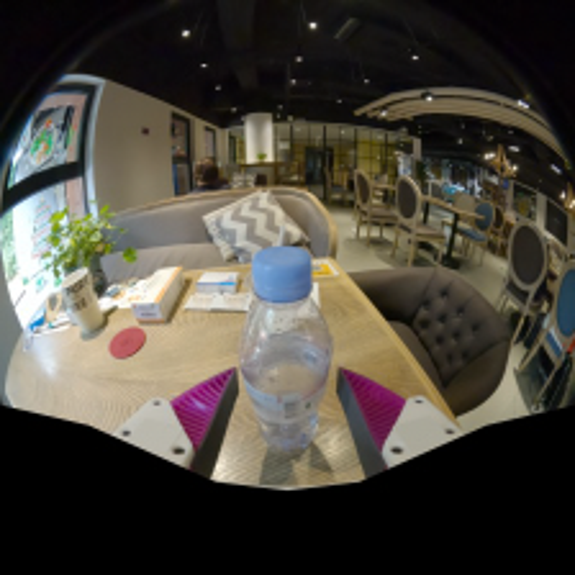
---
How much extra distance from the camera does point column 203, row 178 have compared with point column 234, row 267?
2.8ft
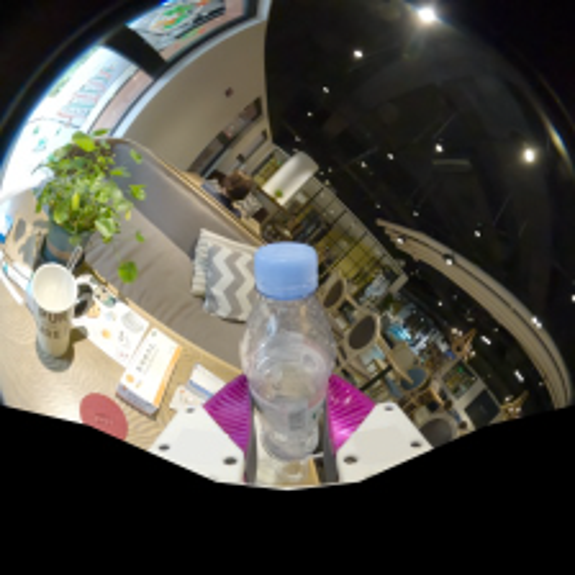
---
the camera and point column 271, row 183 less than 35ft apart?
yes
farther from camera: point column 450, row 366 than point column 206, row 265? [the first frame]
no
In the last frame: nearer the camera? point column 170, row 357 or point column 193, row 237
point column 170, row 357
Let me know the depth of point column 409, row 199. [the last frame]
11.6ft
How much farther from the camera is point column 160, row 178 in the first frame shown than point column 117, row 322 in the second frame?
7.1ft
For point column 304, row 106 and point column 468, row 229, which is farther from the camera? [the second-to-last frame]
point column 304, row 106
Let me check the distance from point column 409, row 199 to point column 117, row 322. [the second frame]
14.6ft
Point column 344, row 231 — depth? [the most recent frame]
19.8ft
